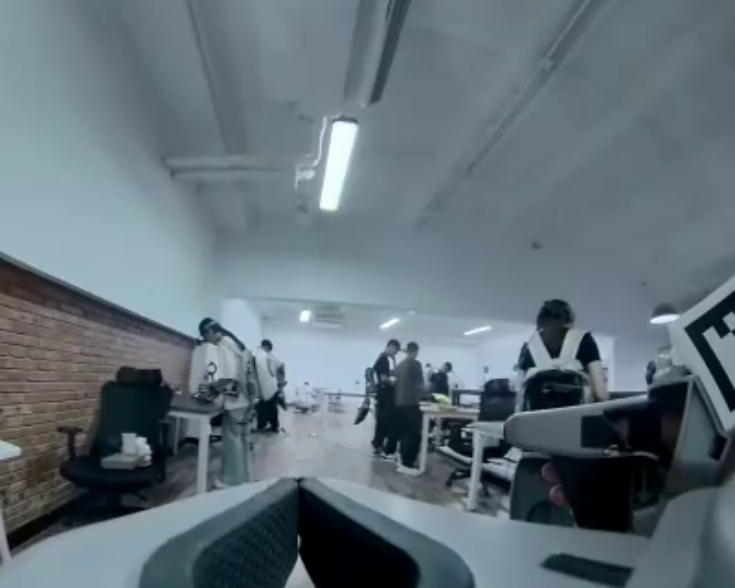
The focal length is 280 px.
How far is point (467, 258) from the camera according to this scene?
4493mm

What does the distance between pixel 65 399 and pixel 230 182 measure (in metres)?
2.663

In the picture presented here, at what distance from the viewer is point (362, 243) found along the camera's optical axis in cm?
417.4

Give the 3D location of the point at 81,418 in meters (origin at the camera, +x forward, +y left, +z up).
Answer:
(1.031, 1.763, -0.735)

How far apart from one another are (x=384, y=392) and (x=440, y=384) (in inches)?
52.71

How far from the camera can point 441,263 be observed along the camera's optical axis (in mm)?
4368

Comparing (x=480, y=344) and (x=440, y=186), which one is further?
(x=480, y=344)

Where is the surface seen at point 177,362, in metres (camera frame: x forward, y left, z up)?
(2.596, 2.146, -0.747)

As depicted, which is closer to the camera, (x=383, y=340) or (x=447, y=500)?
(x=447, y=500)

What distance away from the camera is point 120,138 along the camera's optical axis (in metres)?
1.294

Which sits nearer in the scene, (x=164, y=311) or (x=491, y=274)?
(x=164, y=311)

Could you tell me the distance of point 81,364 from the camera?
1101 mm

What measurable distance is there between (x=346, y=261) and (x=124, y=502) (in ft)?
12.105

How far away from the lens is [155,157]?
1769 mm

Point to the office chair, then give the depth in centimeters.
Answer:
[125,436], 106.9 centimeters

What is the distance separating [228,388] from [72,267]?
141.1cm

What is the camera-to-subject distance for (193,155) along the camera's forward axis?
237.8cm

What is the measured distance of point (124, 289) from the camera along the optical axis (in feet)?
4.815
